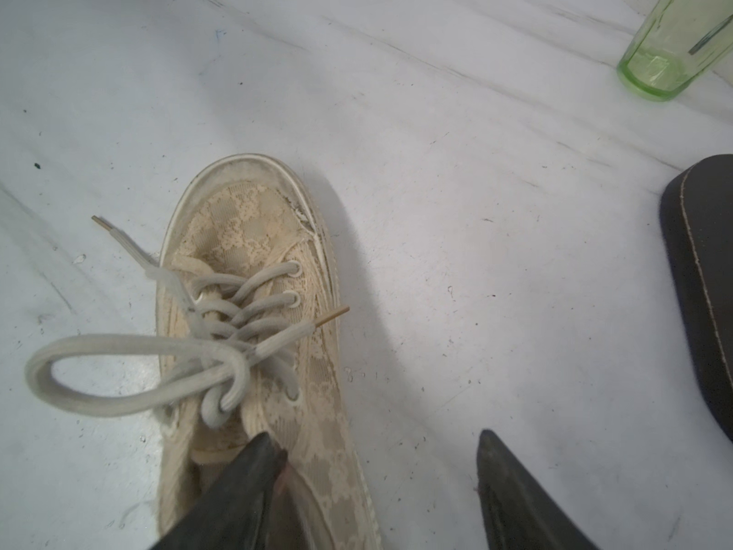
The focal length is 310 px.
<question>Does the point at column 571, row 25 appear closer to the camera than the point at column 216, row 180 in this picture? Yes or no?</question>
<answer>no</answer>
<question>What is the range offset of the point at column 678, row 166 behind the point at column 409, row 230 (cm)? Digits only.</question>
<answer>3.6</answer>
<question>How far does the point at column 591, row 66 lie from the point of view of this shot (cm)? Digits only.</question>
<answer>29.9</answer>
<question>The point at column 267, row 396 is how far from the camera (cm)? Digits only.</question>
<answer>10.8</answer>
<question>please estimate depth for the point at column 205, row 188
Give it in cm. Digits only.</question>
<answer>17.2</answer>
